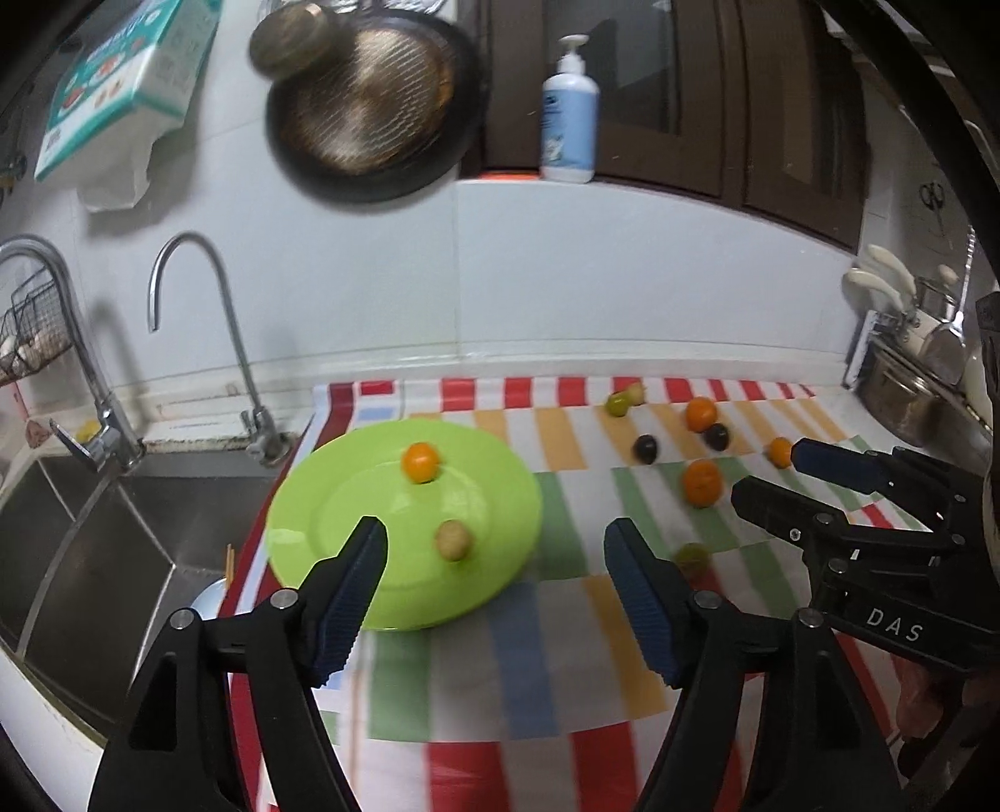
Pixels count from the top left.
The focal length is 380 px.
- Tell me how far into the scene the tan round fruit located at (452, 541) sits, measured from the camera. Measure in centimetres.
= 25.5
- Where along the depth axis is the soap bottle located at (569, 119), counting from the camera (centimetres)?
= 30.6
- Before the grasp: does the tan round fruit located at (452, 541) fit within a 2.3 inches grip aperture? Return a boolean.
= True
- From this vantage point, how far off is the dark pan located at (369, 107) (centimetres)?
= 24.3
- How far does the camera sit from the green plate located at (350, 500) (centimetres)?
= 30.9
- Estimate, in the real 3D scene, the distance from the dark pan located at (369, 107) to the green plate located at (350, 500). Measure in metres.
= 0.357
